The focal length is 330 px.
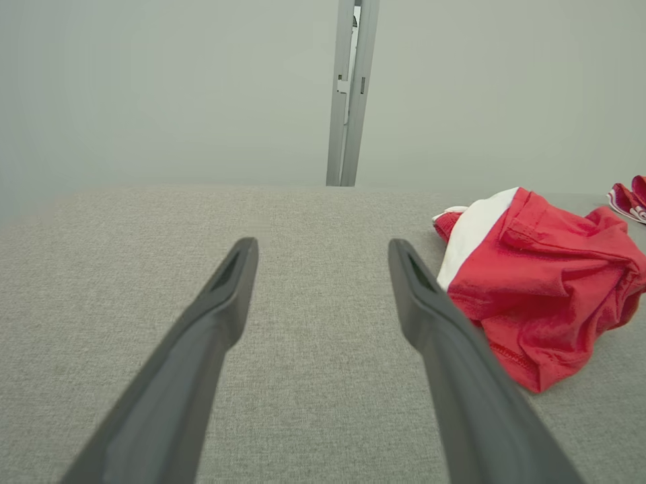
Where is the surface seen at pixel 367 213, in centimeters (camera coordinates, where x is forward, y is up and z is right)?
(42.4, 3.7, 5.8)

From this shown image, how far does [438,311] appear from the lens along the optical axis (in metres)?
0.079

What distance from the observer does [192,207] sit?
417 millimetres

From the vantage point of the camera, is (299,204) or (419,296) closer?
(419,296)

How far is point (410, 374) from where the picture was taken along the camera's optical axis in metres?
0.234

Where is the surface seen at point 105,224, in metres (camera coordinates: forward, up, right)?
(0.370, 0.020, -0.254)

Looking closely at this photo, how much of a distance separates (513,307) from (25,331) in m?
0.370

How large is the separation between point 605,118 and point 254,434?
108.4 centimetres

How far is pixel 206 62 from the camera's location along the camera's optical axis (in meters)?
0.666

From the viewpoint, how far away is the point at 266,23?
64.1 centimetres

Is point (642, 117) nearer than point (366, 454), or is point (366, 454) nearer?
point (366, 454)

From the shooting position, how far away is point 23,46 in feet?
1.988

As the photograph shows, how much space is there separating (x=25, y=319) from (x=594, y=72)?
3.697 ft

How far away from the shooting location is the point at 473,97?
2.511ft

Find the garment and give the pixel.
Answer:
(544, 281)

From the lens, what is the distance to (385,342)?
25.2 cm

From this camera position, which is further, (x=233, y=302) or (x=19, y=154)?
(x=19, y=154)

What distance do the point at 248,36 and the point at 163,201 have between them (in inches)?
17.07
